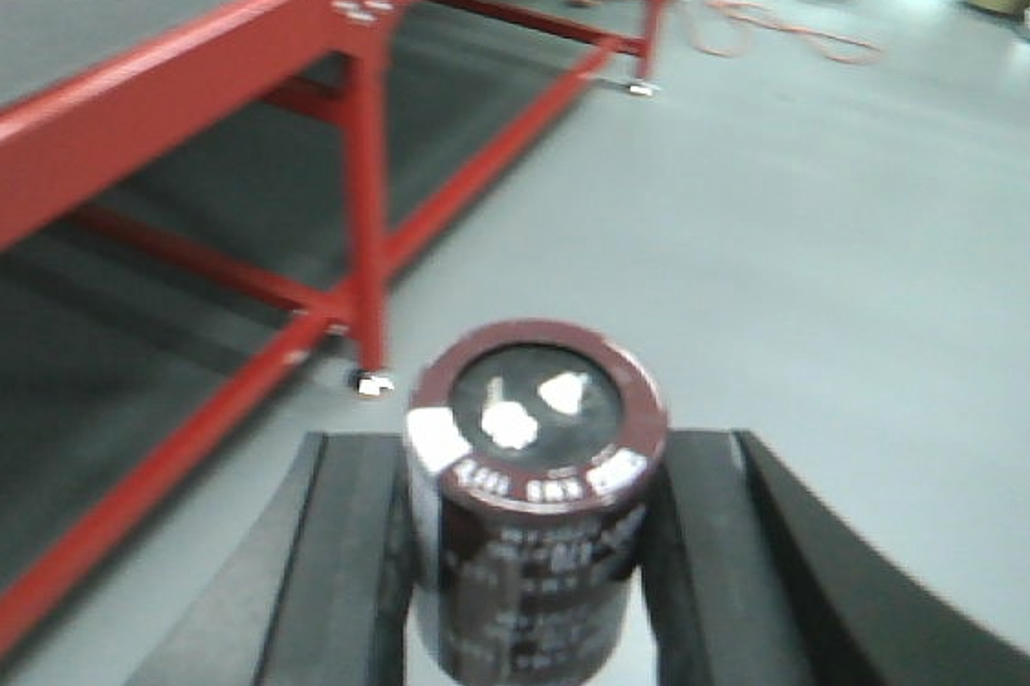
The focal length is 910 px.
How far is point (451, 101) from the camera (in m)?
2.387
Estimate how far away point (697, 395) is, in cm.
160.1
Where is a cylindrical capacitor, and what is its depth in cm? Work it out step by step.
Position in the image: (534, 422)
Opposite edges: (410, 481), (635, 535)
Size in pixels = sqrt((635 - 410)^2 + (535 - 481)^2) = 231 px
Actual size ≈ 2.9 cm
Depth = focal length * actual size / size in pixels = 910 * 2.9 / 231 = 11.4 cm
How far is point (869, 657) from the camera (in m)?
0.078
